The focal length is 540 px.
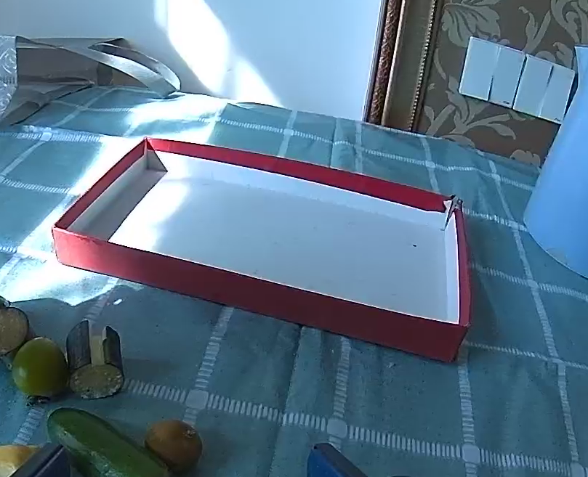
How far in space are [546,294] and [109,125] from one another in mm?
515

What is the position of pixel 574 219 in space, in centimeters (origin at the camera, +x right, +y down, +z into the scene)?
(29.2, -2.9, 51.1)

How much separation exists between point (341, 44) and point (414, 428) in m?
0.66

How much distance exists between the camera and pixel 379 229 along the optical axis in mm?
501

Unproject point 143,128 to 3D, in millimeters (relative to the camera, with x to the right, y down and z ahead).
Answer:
(-174, -134, 622)

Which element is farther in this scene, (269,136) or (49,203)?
(269,136)

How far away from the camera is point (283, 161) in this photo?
52.4 cm

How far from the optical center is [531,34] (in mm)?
705

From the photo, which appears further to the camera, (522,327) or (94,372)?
(522,327)

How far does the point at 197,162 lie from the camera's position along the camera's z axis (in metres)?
0.54

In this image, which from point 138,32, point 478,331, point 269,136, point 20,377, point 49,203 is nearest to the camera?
point 20,377

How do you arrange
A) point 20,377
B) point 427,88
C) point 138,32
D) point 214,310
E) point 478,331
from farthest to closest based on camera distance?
point 138,32
point 427,88
point 478,331
point 214,310
point 20,377

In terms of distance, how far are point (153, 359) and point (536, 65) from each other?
0.69 m

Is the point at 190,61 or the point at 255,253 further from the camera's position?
the point at 190,61

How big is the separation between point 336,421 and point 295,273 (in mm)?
142

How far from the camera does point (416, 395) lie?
0.35 m

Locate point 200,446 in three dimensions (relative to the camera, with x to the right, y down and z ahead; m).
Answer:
(-0.048, 0.111, 0.274)

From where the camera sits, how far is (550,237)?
1.761 ft

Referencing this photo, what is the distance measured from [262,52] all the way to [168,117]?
279 millimetres

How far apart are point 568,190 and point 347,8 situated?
456 mm

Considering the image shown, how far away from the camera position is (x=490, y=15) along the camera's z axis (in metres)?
0.70

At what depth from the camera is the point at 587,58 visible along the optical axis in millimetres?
486

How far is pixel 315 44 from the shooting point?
2.751 ft
